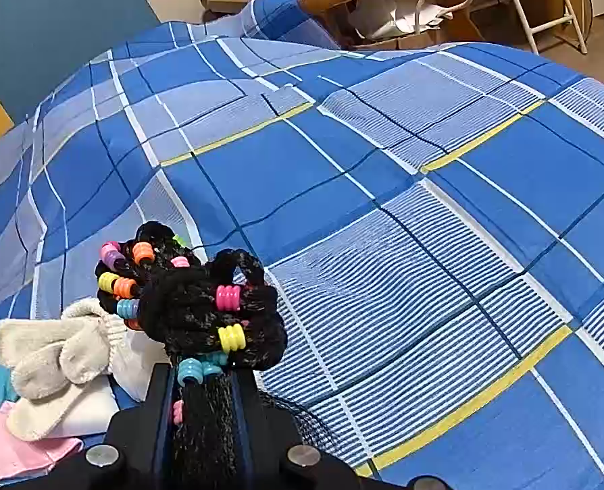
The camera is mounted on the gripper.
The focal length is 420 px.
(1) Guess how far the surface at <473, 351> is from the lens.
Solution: 20.8 cm
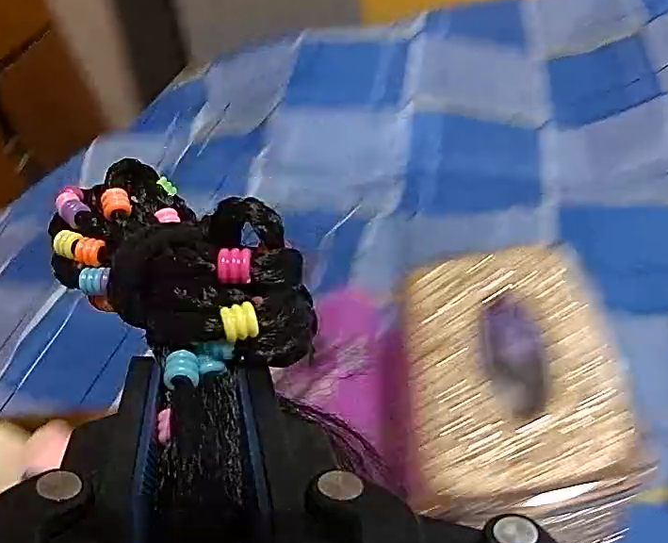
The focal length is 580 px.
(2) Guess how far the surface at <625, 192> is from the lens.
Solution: 53.9 cm
